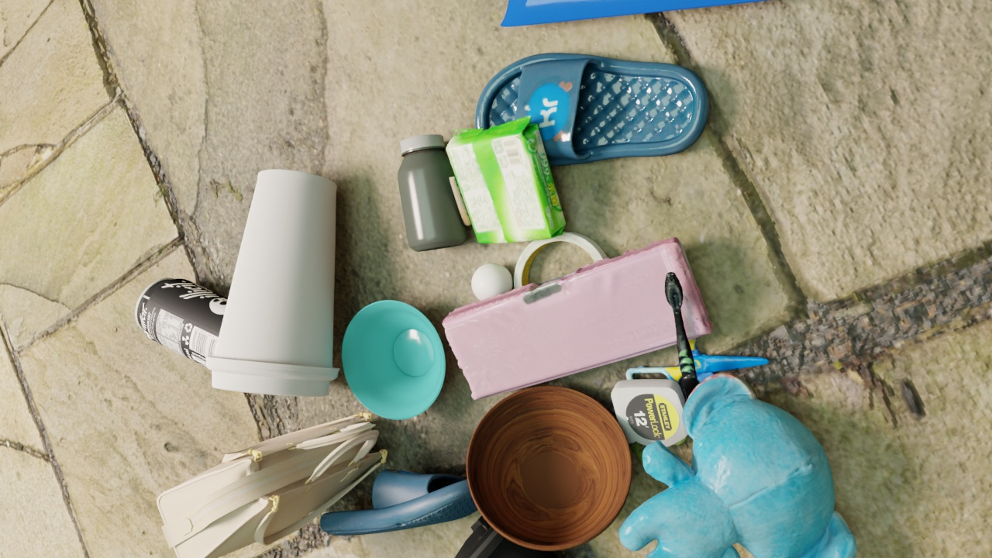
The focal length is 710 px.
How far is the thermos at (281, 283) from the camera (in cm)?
73.7
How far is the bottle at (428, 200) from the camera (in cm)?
70.0
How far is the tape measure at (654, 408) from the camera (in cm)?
64.3
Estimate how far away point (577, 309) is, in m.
0.625
